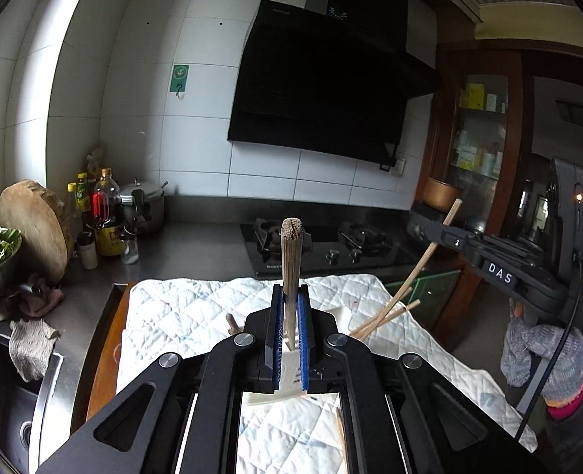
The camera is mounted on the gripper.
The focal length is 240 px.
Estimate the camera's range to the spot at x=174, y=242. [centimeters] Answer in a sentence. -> Measured from the camera, the spot at x=174, y=242 is 83.8 cm away.
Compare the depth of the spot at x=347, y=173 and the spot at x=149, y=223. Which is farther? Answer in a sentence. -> Between the spot at x=149, y=223 and the spot at x=347, y=173, the one that lies farther from the camera is the spot at x=347, y=173.
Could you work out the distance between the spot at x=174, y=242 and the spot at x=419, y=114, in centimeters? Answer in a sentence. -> A string stretched from the spot at x=174, y=242 to the spot at x=419, y=114 would measure 151.0 cm.
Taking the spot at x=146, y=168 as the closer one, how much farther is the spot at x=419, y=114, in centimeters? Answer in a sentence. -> Subtracting the depth of the spot at x=146, y=168 from that of the spot at x=419, y=114 gives 30.6 cm.
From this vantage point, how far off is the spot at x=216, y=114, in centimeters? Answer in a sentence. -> The spot at x=216, y=114 is at a depth of 92.7 cm.
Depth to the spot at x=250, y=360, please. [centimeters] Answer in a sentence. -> From the lens, the spot at x=250, y=360 is about 7.4 cm away.
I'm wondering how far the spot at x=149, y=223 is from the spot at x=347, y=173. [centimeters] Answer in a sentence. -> From the spot at x=347, y=173 to the spot at x=149, y=223 it is 98.7 cm.
